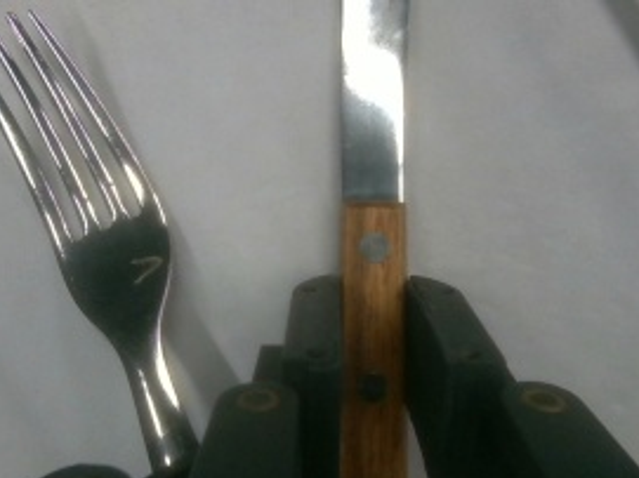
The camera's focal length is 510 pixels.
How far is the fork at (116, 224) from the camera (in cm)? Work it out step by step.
True size ~ 2.4 cm
Endpoints: (54, 253), (160, 205)
Size in the image = sqrt((160 - 54)**2 + (253 - 205)**2) = 116 px
Depth = focal length * true size / size in the image = 510 * 2.4 / 116 = 10.6 cm
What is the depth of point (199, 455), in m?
0.057
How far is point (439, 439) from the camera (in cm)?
7.1
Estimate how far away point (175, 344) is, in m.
0.111
